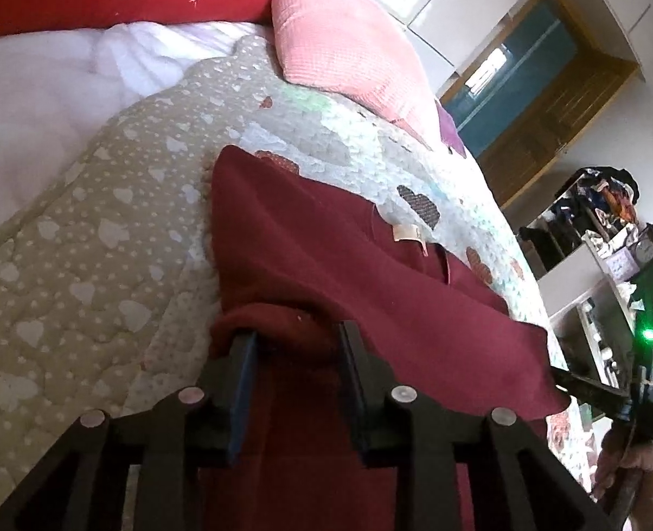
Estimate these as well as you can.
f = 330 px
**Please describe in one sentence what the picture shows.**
A black gripper is positioned over a dark red garment on a bed covered with a heart-patterned quilt, with pillows and cluttered shelves in the background.

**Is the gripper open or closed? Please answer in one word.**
Open

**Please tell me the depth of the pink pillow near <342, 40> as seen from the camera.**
41.4 cm

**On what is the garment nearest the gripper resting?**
The garment is resting on a quilt with a heart pattern.

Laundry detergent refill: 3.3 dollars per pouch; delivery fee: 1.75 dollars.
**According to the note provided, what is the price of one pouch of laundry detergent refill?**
3.3 dollars

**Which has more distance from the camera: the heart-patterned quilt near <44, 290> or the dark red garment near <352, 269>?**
the dark red garment

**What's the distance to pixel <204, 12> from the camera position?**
35.3 cm

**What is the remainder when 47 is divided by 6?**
The remainder is 5

